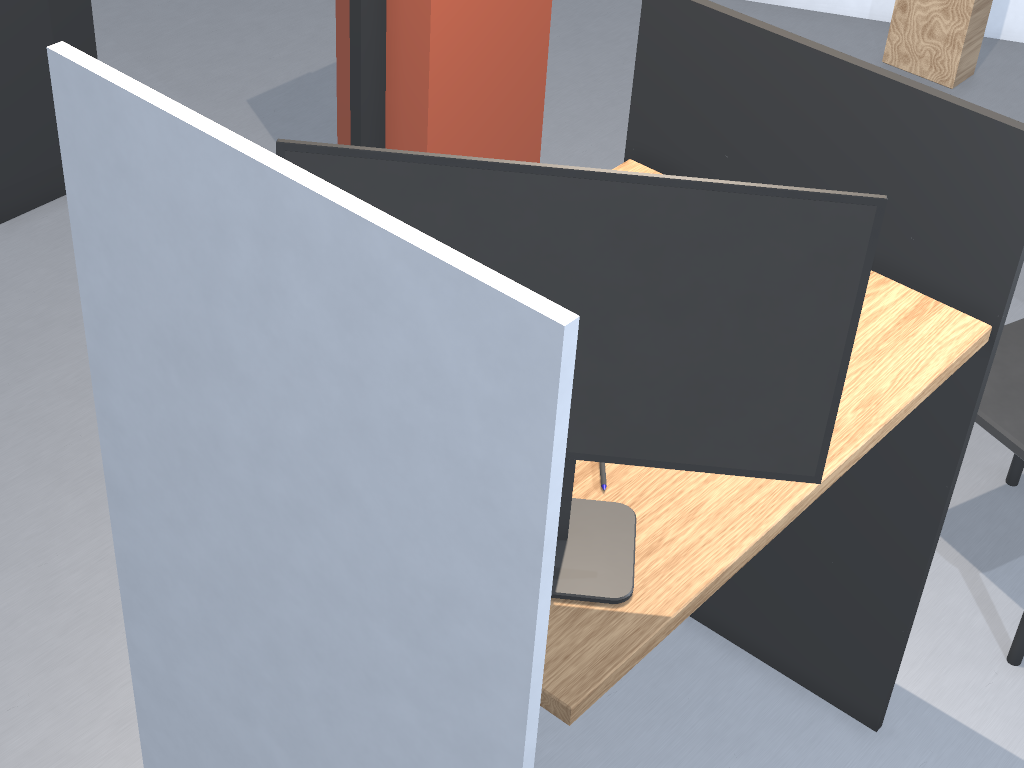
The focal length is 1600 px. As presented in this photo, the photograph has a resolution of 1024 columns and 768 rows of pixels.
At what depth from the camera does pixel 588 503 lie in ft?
6.529

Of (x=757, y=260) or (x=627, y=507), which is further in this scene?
(x=627, y=507)

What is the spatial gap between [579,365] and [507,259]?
156 millimetres

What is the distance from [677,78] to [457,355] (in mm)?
1232

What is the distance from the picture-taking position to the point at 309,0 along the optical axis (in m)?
5.179

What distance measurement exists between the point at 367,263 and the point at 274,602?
57.3 centimetres

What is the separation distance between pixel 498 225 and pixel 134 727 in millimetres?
1551

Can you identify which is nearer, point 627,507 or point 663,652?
point 627,507

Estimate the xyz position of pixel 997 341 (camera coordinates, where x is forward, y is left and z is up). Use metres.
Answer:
(2.379, -0.722, 0.063)

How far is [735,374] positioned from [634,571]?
0.998 feet

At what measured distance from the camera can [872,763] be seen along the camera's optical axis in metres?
2.861

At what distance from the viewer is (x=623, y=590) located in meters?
1.875

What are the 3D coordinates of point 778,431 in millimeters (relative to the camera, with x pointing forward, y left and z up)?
(1791, -298, -53)

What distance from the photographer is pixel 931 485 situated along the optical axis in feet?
8.436

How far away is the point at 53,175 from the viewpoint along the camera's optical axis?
4119 mm

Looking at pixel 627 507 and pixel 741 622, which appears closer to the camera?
pixel 627 507

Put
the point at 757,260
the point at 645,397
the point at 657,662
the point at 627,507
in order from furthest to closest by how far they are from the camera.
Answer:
the point at 657,662 → the point at 627,507 → the point at 645,397 → the point at 757,260

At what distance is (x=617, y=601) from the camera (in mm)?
1866

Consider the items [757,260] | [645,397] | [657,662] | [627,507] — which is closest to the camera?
[757,260]

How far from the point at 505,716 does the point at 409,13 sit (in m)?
2.339

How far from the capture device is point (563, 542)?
6.341ft

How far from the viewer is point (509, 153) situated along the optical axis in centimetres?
411.1

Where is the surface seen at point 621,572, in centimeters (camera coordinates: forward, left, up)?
(189.8, -13.0, -22.4)
